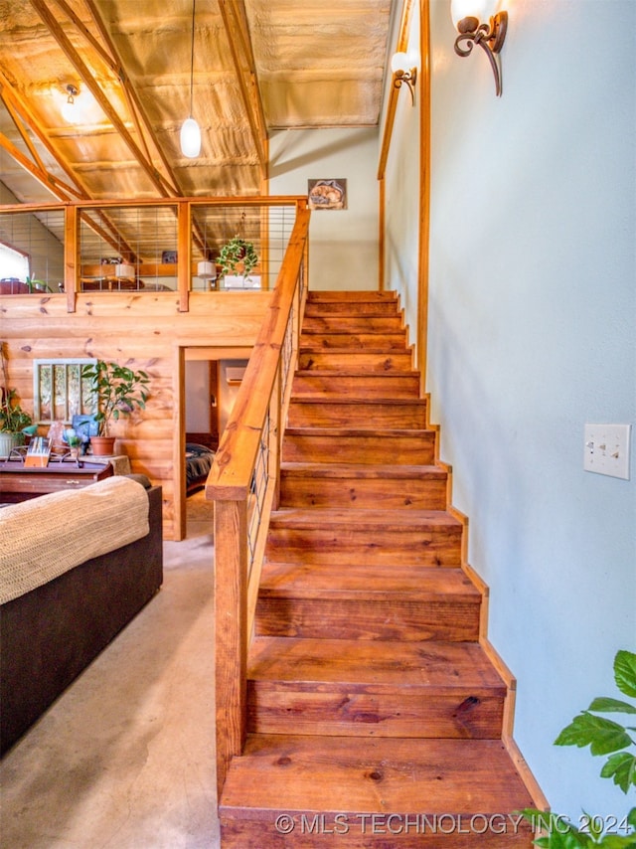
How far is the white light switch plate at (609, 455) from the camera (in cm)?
88.0
